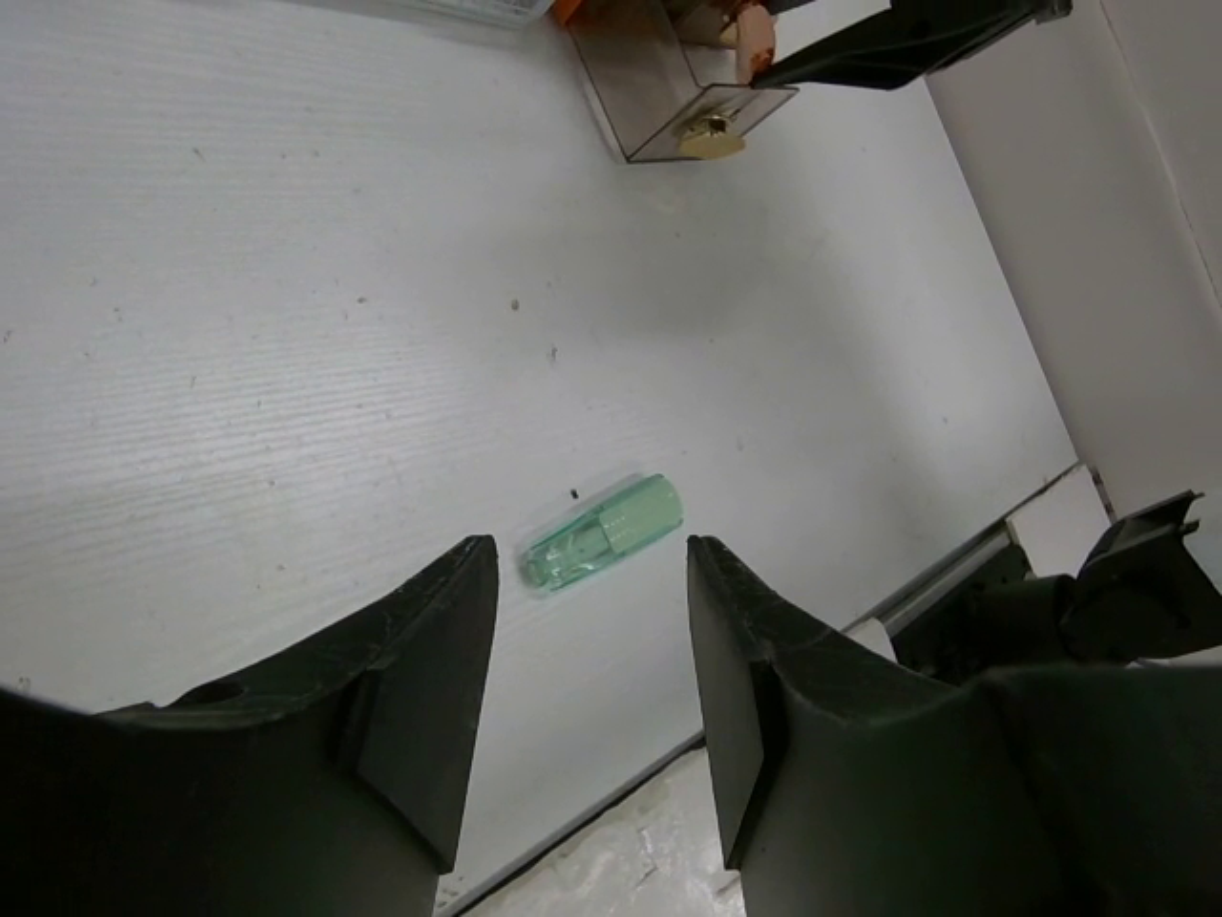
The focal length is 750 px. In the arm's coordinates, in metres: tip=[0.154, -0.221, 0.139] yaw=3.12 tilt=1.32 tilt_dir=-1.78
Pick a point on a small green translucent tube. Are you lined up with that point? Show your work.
Small green translucent tube: pixel (638, 514)
Going straight down, the gripper lands at: (357, 637)
Error right in the picture: about 0.113 m
Error up in the picture: about 0.061 m
Picture right, in the arm's axes = (cos(yaw), sin(yaw)) = (cos(3.12), sin(3.12)) = (-1.000, 0.022)
Picture up, in the arm's axes = (-sin(yaw), cos(yaw)) = (-0.022, -1.000)
Move = error right * picture right + error up * picture up = 0.113 * (-1.000, 0.022) + 0.061 * (-0.022, -1.000) = (-0.114, -0.059) m
Goal = tip + move = (0.154, -0.221) + (-0.114, -0.059) = (0.040, -0.280) m
Distance to move = sqrt((-0.114)^2 + (-0.059)^2) = 0.128 m
Lined up (within 0.02 m)? 0.128 >= 0.02, so no
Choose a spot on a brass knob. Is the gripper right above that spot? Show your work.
Brass knob: pixel (711, 138)
Going straight down, the gripper lands at: (357, 637)
Error right in the picture: about 0.142 m
Error up in the picture: about 0.270 m
Picture right, in the arm's axes = (cos(yaw), sin(yaw)) = (cos(3.12), sin(3.12)) = (-1.000, 0.022)
Picture up, in the arm's axes = (-sin(yaw), cos(yaw)) = (-0.022, -1.000)
Move = error right * picture right + error up * picture up = 0.142 * (-1.000, 0.022) + 0.270 * (-0.022, -1.000) = (-0.148, -0.267) m
Goal = tip + move = (0.154, -0.221) + (-0.148, -0.267) = (0.006, -0.488) m
Distance to move = sqrt((-0.148)^2 + (-0.267)^2) = 0.305 m
Lined up (within 0.02 m)? 0.305 >= 0.02, so no
